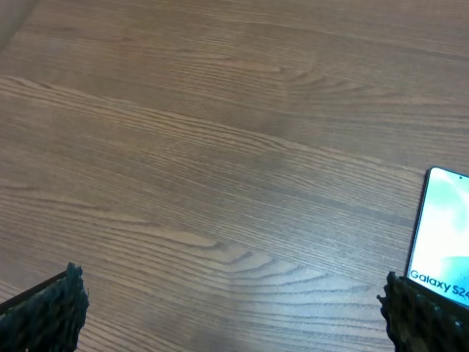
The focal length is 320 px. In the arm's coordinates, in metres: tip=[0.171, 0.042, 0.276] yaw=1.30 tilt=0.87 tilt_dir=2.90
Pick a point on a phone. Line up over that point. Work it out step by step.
Phone: at (446, 264)
Going straight down, the gripper lands at: (242, 308)
Offset right in the picture ≈ 0.230 m
Offset up in the picture ≈ 0.047 m
Picture right, in the arm's axes = (cos(yaw), sin(yaw)) = (cos(1.30), sin(1.30)) = (0.267, 0.964)
Picture up, in the arm's axes = (-sin(yaw), cos(yaw)) = (-0.964, 0.267)
Move = offset right × picture right + offset up × picture up = 0.230 × (0.267, 0.964) + 0.047 × (-0.964, 0.267) = (0.016, 0.234) m
Goal = tip + move = (0.171, 0.042) + (0.016, 0.234) = (0.187, 0.276) m
Distance to move = √(0.016² + 0.234²) = 0.235 m
Lined up before moving (within 0.02 m)? 0.235 ≥ 0.02, so no
